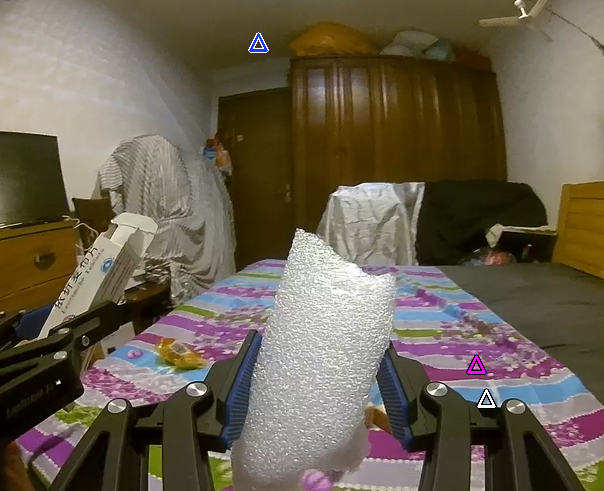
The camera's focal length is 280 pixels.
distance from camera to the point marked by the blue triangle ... 86 inches
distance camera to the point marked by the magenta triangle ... 17 inches
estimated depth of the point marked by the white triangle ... 13 inches
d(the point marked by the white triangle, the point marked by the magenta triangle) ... 5 inches
